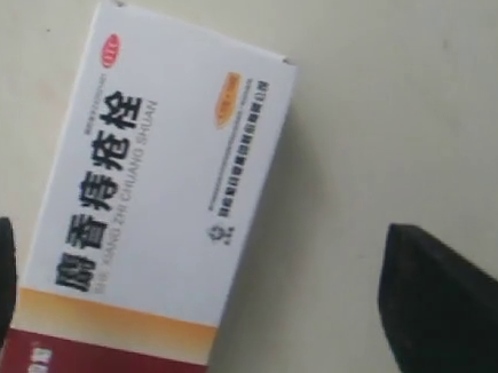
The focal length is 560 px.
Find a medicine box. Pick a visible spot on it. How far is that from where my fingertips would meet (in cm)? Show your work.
Where the fingertips would meet: pixel (208, 262), depth ~ 12.0 cm
Medicine box: pixel (163, 229), depth ~ 15.7 cm
Forward = object depth - fingertip depth = 15.7 - 12.0 = 3.7 cm
Right of the fingertips ~ -1.2 cm
Down from the fingertips ~ 0.1 cm
Distance = sqrt(forward**2 + right**2 + down**2) = sqrt(3.7**2 + (-1.2)**2 + 0.1**2) = 3.9 cm
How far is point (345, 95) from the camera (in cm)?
19.4
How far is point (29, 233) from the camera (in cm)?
18.2
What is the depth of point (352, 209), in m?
0.201
